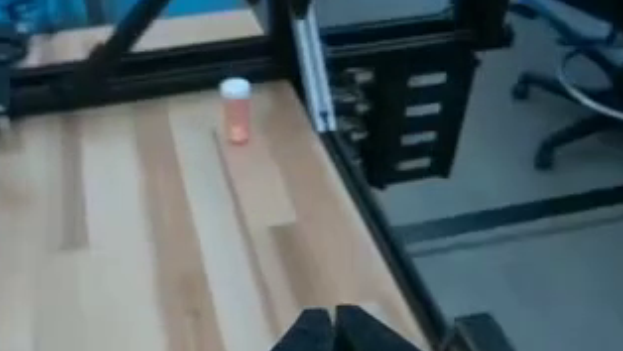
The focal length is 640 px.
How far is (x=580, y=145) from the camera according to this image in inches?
81.39

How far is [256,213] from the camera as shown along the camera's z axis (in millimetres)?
564

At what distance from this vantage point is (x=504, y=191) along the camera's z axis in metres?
1.884

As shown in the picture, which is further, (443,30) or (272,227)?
(443,30)

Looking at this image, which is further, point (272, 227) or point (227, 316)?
point (272, 227)

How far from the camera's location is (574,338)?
1.483 meters

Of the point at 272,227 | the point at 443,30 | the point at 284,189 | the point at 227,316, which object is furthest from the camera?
the point at 443,30

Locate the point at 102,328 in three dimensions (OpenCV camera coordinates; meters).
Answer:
(-0.155, 0.113, 0.458)

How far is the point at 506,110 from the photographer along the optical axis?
2.213 metres

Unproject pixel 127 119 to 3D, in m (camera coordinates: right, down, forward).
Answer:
(-0.195, -0.058, 0.673)

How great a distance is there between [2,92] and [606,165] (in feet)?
5.892

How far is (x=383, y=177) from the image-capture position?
0.867m

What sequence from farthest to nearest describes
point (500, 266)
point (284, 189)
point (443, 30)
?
point (500, 266) → point (443, 30) → point (284, 189)

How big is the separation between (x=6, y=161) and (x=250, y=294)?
0.977 feet

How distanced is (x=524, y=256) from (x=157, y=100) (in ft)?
4.084

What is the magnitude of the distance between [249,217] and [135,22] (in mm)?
245

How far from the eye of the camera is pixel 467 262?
1.658 m

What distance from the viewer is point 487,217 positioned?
5.880 feet

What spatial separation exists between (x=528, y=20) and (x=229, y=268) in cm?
252.9

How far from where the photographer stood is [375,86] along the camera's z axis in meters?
0.784

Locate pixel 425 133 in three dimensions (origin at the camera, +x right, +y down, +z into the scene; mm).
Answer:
(144, -51, 839)

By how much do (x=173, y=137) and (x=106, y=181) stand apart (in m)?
0.089

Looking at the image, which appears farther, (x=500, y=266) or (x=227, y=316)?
(x=500, y=266)
